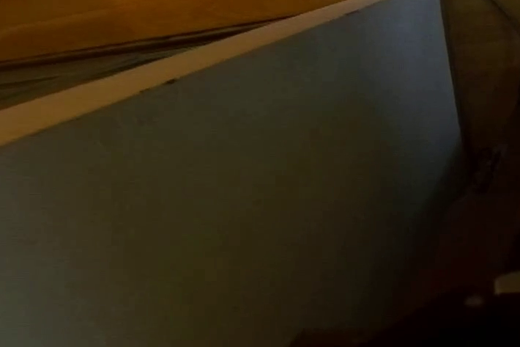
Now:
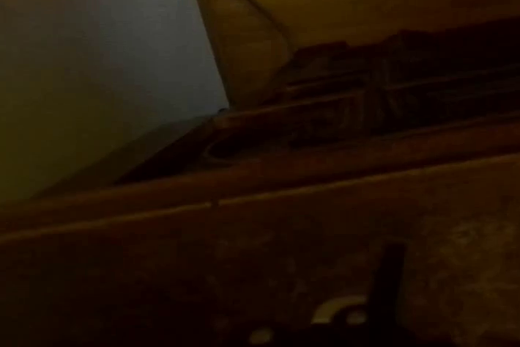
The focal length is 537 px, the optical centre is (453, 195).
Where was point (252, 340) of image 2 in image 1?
on the gripper
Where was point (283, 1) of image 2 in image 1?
out of view
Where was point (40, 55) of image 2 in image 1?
[332, 91]
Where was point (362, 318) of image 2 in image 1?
on the gripper
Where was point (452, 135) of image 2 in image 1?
out of view
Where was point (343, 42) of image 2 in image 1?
out of view
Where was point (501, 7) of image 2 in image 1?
out of view
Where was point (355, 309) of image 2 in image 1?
on the gripper
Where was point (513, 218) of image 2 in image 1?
out of view
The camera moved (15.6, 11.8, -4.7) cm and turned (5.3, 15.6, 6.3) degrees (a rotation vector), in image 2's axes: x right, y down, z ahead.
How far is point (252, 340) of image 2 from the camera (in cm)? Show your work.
Match in image 1: it moves with the camera, so can't triangulate
Estimated depth ≈ 10.5 cm
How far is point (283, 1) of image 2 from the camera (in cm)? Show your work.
Match in image 1: out of view, so can't triangulate
Estimated depth ≈ 104.3 cm
